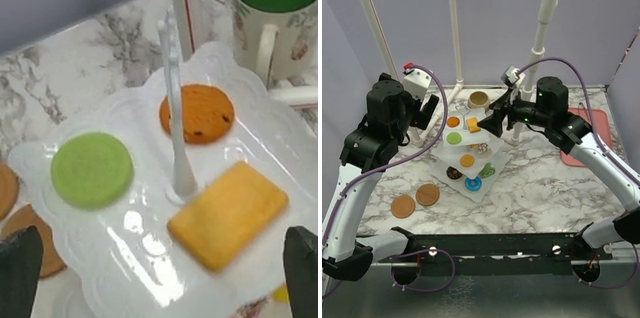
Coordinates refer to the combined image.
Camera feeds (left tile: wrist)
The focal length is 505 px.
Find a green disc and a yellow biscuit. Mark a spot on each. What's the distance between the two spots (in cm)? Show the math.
Green disc: pixel (91, 169), depth ≈ 27.4 cm
Yellow biscuit: pixel (228, 214), depth ≈ 25.1 cm
Offset in the image plane ≈ 7.6 cm
Depth offset = 27.4 - 25.1 = 2.3 cm
Distance = √(offset in the image plane² + depth offset²) = √(7.6² + 2.3²) = 7.9 cm
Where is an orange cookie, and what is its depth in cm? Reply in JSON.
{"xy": [196, 113], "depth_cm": 29.0}
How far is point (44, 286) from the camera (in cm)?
52.0
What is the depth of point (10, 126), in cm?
63.3
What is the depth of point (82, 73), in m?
0.664
